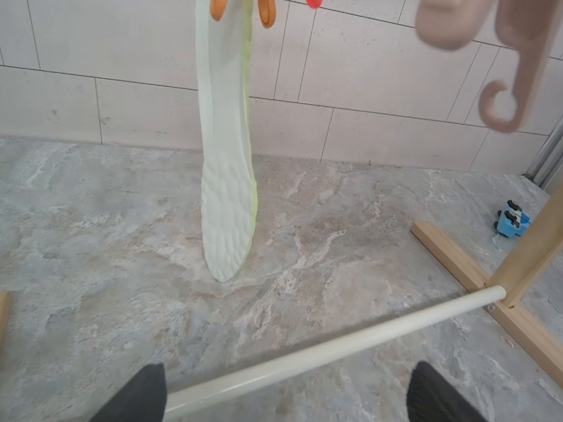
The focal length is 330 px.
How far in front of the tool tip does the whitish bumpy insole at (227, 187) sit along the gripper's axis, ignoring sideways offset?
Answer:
15.6 centimeters
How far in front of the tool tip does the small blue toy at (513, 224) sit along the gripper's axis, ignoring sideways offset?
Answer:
30.1 centimeters
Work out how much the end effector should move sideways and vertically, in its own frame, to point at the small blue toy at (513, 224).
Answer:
right by 29.8 centimeters and down by 14.6 centimeters
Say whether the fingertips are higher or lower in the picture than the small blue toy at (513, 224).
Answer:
lower
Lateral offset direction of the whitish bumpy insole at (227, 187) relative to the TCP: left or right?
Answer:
left
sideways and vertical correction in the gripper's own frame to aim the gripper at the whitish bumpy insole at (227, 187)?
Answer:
left by 4.5 centimeters and down by 2.2 centimeters
